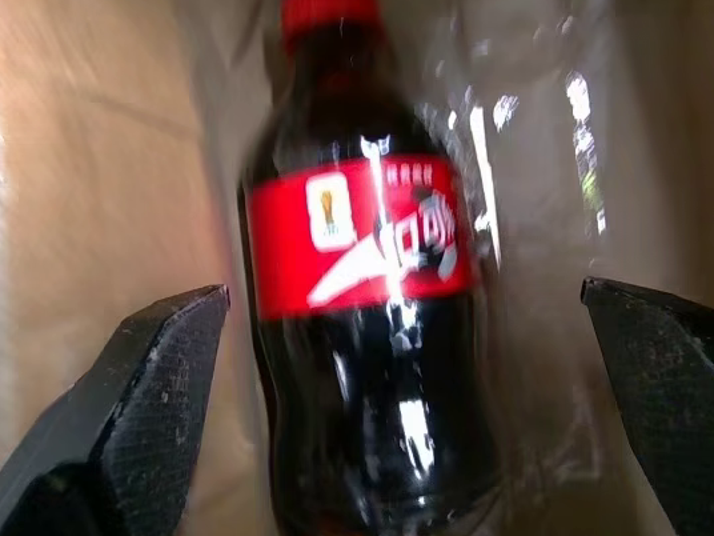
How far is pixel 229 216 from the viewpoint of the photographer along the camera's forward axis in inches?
5.54

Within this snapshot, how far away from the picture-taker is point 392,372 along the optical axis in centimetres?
11.9

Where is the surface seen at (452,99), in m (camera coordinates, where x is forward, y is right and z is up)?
(0.168, 0.031, 0.054)

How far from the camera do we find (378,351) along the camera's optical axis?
0.120 m

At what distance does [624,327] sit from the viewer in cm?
9.3

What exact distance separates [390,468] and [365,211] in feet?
0.193

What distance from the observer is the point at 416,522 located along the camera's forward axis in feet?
0.381

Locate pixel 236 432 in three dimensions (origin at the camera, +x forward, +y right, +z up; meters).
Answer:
(0.132, -0.030, -0.041)

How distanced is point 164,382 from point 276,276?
0.188 ft

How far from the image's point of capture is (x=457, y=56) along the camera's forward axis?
16.8 centimetres

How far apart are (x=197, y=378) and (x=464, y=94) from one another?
0.125m

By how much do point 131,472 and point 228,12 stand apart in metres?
0.128

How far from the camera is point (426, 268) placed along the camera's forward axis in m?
0.126

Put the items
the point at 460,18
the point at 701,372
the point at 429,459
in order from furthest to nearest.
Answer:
the point at 460,18
the point at 429,459
the point at 701,372

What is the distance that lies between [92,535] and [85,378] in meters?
0.019

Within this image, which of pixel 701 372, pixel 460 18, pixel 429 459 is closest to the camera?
pixel 701 372

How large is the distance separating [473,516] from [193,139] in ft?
0.374

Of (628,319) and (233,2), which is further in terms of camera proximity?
(233,2)

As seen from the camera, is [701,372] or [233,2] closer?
[701,372]

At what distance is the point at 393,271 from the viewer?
124mm

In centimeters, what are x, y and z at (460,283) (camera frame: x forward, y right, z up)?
(12.9, 2.5, -0.4)

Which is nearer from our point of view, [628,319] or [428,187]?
[628,319]

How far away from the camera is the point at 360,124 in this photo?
0.125 metres
